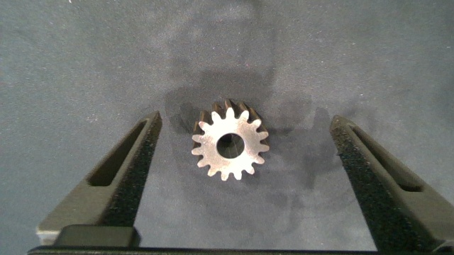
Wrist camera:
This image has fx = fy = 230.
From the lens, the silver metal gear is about 14 centimeters away.
